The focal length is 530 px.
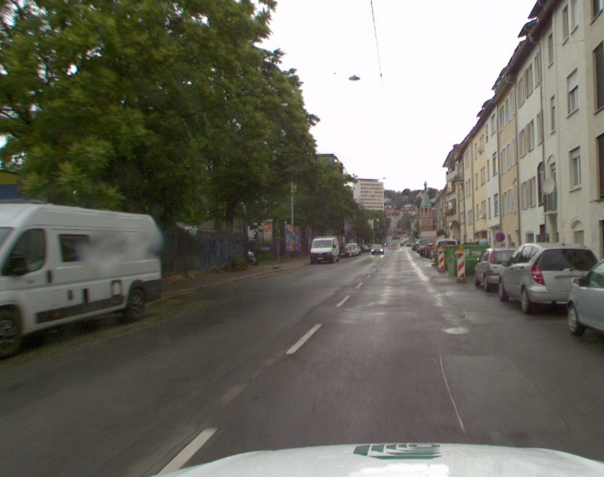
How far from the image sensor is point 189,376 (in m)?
6.83

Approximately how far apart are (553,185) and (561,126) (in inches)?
111

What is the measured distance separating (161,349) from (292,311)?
4.31 metres

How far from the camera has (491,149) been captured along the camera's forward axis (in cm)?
4227

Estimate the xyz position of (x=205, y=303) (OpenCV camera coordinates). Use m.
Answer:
(-2.57, 1.82, 15.61)

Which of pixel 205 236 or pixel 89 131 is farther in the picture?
pixel 205 236

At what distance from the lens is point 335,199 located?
215 ft

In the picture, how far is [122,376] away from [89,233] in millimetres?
4919

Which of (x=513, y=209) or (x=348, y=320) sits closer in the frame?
(x=348, y=320)

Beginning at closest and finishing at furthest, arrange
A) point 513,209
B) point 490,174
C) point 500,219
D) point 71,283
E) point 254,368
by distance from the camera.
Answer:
point 254,368
point 71,283
point 513,209
point 500,219
point 490,174

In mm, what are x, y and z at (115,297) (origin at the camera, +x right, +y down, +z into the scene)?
(-3742, 1228, 11821)

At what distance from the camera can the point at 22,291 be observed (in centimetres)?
924

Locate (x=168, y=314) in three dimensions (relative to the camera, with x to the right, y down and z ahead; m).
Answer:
(-3.07, 1.83, 13.44)

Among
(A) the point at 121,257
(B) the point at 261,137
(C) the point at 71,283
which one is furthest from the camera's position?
(B) the point at 261,137

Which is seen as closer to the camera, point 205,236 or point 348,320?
point 348,320

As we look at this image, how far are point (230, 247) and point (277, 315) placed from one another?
22108 mm

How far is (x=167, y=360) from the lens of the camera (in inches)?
310

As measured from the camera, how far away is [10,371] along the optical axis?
26.2 ft

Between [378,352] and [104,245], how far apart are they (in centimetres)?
671

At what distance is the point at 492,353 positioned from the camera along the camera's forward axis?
7203 mm

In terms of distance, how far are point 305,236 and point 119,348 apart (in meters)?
50.7

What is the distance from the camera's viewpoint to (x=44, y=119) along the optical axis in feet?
43.5

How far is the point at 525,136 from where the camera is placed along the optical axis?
99.5 ft
